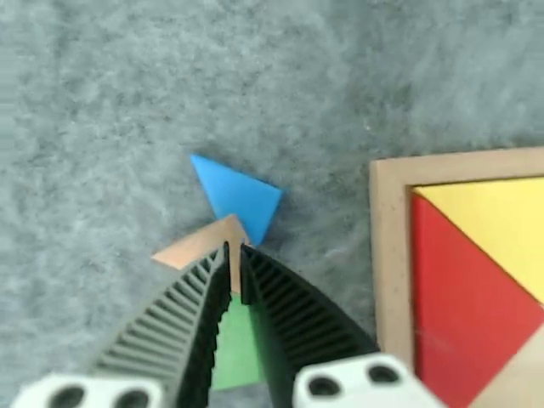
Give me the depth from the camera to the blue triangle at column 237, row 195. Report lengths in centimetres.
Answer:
The depth is 13.3 centimetres.
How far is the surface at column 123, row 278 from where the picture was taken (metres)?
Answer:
Its depth is about 0.142 metres.
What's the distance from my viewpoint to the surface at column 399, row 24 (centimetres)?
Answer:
Depth: 14.0 centimetres.
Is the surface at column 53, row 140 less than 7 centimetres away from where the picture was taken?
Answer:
no
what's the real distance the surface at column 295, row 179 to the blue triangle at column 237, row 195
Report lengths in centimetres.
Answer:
2.3 centimetres
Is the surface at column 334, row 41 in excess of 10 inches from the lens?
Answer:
no
